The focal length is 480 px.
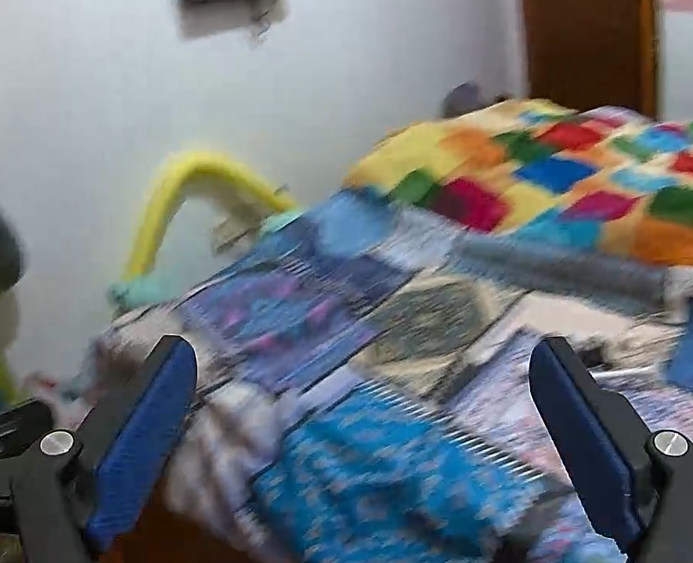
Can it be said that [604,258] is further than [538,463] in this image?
Yes

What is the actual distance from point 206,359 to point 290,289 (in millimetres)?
193

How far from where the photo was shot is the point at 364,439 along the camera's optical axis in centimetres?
48.9

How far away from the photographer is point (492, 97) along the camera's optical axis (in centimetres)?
268.2

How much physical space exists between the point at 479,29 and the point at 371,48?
1.00 meters

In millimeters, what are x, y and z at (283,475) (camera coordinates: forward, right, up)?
(497, -69, -213)

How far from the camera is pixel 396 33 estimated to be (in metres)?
1.89

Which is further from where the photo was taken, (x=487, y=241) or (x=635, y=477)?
(x=487, y=241)

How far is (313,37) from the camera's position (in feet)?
5.12

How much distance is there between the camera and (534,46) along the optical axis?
8.556 ft

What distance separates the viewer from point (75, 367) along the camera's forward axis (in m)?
1.23

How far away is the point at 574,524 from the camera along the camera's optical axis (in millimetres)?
350

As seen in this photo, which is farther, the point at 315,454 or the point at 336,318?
the point at 336,318

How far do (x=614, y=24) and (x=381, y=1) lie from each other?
4.902ft

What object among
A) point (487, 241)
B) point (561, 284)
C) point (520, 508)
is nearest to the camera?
point (520, 508)

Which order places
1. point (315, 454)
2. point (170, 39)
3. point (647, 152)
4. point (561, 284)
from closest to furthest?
point (315, 454) → point (561, 284) → point (647, 152) → point (170, 39)

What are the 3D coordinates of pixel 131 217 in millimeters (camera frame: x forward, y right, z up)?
(1261, -608, 167)

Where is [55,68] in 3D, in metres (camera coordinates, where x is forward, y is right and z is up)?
(0.970, -0.741, 0.508)

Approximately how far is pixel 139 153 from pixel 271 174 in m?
0.49

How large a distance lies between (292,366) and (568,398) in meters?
0.53

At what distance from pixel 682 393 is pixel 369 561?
37.1cm

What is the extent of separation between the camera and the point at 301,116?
64.21 inches

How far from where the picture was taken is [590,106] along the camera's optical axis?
255.8cm
